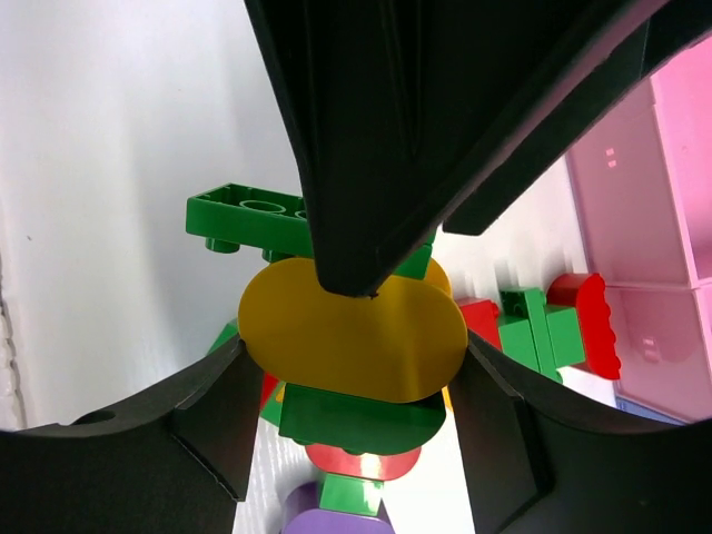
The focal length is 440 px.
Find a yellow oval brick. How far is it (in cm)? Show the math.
Location: (392, 347)
Opposite edges: (239, 310), (464, 352)
Size in pixels = sqrt((464 - 239)**2 + (352 - 310)**2) = 229 px
True size ~ 6.1 cm
Depth = focal length * true size / size in pixels = 440 * 6.1 / 229 = 11.7 cm
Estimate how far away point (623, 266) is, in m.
0.250
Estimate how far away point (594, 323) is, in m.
0.248
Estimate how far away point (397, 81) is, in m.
0.066
